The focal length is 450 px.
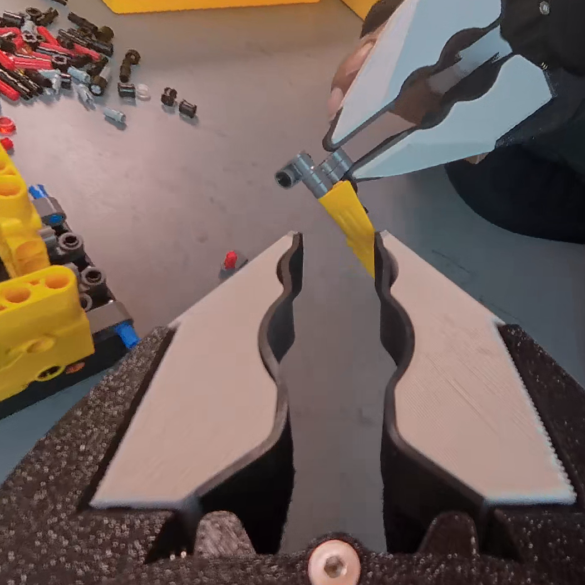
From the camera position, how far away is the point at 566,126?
274mm

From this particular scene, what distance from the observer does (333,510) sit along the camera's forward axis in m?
0.17

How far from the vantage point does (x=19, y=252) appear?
128mm

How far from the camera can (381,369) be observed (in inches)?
8.25

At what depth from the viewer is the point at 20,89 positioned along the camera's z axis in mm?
235

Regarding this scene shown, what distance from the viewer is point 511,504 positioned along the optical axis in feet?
0.20

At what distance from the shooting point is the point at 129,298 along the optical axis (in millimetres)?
196

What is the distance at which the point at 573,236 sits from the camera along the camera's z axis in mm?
305

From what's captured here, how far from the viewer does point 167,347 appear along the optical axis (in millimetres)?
93
